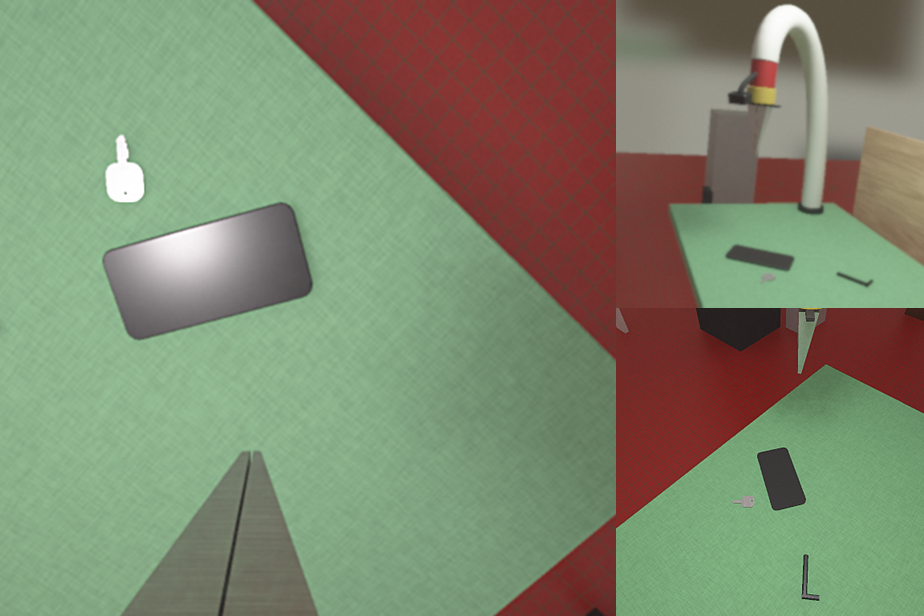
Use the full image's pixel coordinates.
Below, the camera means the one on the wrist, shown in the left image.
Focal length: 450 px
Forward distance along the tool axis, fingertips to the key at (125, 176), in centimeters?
24.9
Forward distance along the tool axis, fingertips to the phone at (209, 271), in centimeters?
24.0
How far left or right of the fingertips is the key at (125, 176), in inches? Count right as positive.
-4.6
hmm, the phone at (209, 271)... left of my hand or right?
left
